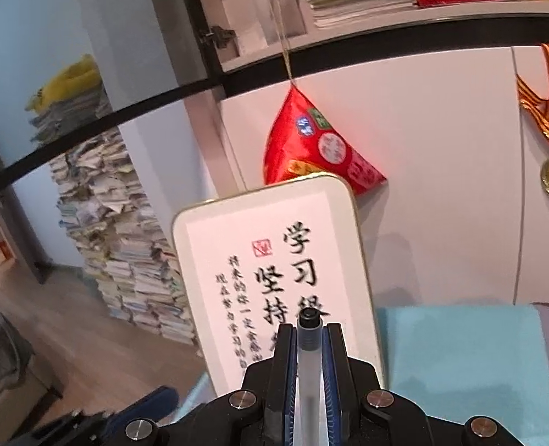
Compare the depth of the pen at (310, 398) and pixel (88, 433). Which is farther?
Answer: pixel (88, 433)
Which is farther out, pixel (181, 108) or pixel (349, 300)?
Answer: pixel (181, 108)
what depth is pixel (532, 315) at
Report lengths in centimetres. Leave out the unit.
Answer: 31.8
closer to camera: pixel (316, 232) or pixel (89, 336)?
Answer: pixel (316, 232)
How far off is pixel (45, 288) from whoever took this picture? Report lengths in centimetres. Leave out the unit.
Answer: 245.9
